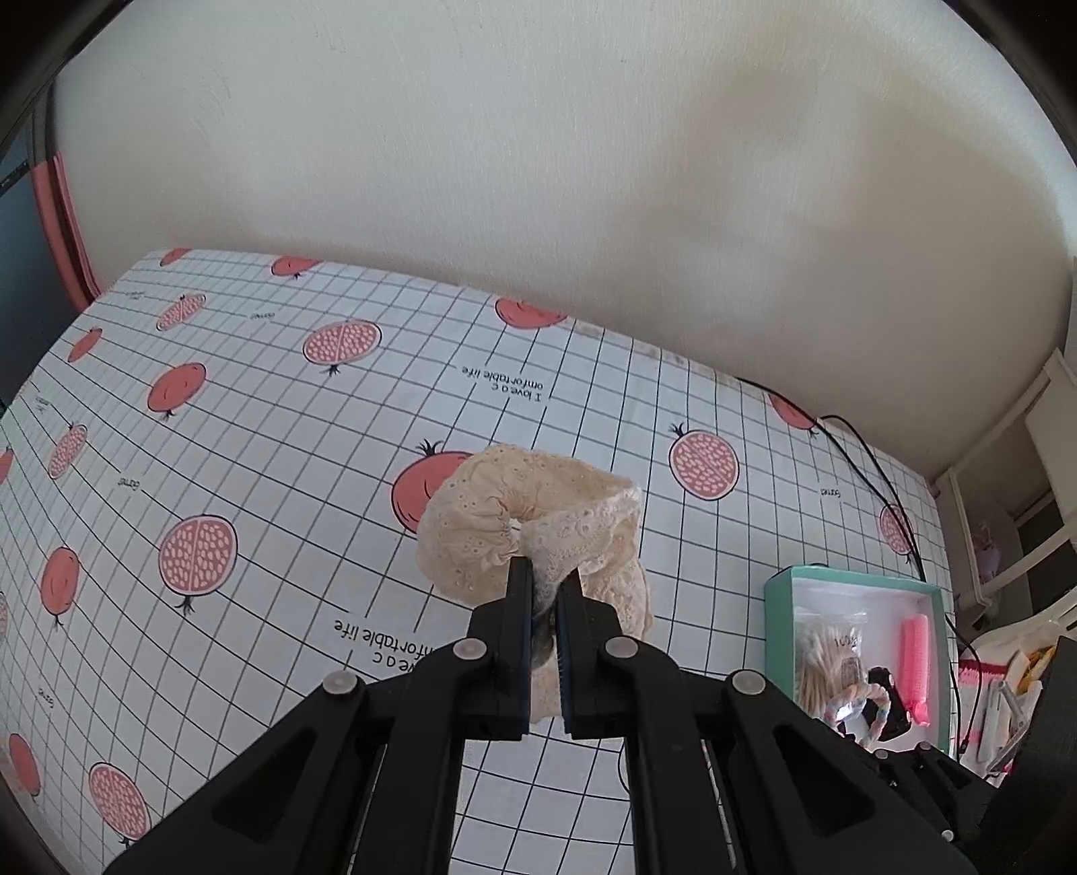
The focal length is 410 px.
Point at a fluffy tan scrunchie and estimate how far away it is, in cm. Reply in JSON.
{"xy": [566, 509], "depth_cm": 11.6}
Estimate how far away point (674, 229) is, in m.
0.343
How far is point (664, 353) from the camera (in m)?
0.374
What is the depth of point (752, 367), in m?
0.431
